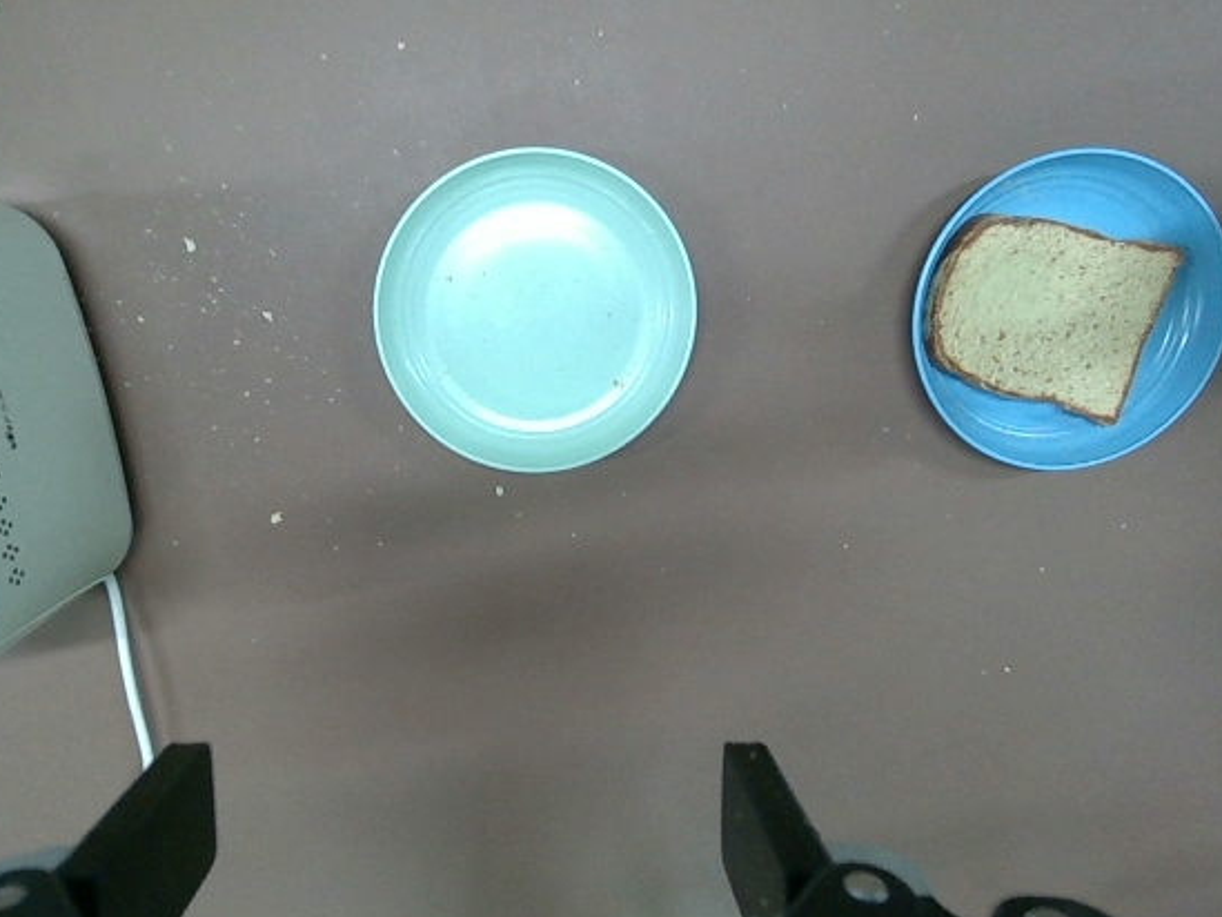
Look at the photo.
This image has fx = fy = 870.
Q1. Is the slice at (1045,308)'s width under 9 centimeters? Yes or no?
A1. no

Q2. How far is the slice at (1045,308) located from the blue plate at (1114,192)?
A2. ~8.8 centimeters

